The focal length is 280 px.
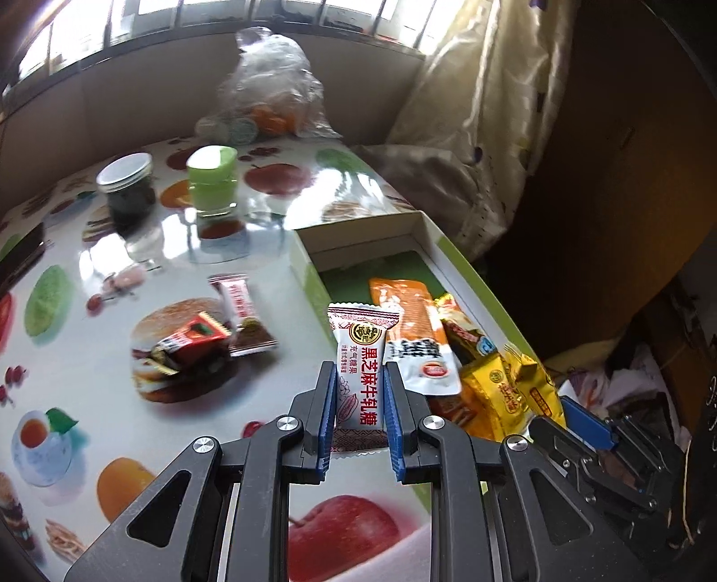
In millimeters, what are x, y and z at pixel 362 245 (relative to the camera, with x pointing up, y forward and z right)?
(55, 273, 6)

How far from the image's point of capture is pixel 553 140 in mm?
512

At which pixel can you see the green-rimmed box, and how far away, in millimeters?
(309, 264), 200 millimeters

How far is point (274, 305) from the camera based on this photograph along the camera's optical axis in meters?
0.217

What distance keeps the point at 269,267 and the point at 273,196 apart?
11.3 centimetres

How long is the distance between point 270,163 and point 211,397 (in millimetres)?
321

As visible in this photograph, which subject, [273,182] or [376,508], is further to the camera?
[273,182]

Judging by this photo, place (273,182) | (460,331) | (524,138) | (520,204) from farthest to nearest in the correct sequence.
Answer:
(520,204), (524,138), (273,182), (460,331)

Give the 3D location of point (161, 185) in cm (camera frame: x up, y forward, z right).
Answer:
(15.1, 27.2, -25.5)

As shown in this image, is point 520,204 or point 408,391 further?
point 520,204

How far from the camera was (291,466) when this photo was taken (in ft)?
0.213

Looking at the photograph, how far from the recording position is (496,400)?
0.182m

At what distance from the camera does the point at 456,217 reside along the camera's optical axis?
583 millimetres

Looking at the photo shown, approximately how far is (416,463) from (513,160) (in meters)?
0.652

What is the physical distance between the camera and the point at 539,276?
2.514ft

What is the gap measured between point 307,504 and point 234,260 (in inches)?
8.15

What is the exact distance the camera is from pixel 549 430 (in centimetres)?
12.2

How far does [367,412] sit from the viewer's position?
4.17 inches
